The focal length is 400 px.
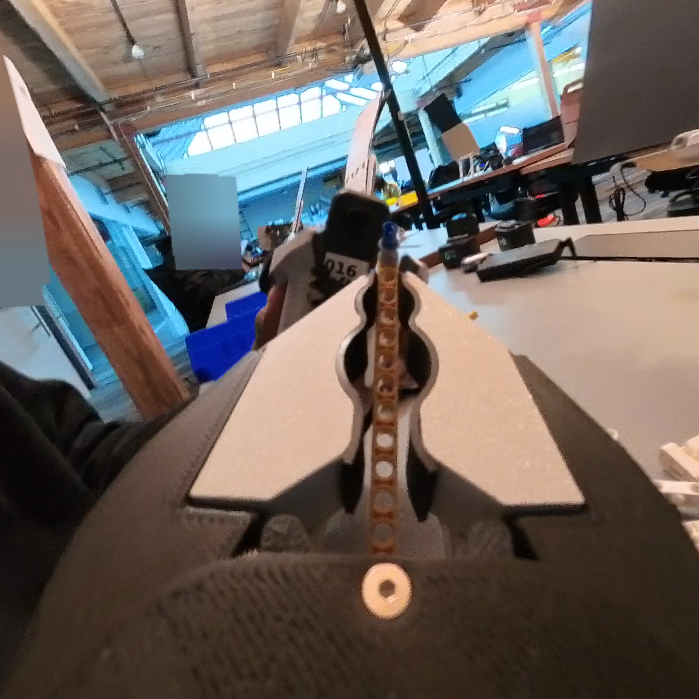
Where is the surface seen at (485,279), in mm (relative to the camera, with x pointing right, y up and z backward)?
(229, 117, -638)

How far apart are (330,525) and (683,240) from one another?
21.40 inches

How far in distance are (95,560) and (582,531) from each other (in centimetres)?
7.0

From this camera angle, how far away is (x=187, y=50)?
15.717ft

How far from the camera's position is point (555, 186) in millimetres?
2482

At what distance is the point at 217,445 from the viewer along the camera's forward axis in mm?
77

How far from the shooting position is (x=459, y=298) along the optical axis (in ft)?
2.019

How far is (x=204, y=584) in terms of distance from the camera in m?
0.056

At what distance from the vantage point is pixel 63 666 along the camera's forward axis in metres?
0.054

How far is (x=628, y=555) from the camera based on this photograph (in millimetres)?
56

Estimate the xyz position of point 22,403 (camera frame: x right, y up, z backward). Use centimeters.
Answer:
(-29.0, -4.4, -40.6)

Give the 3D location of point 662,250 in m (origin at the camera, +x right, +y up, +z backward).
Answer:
(0.405, 0.129, -0.470)

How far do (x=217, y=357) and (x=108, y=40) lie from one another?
5445 mm

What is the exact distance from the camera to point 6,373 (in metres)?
0.412

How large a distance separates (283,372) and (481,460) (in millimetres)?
45

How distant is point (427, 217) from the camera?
1.729 m
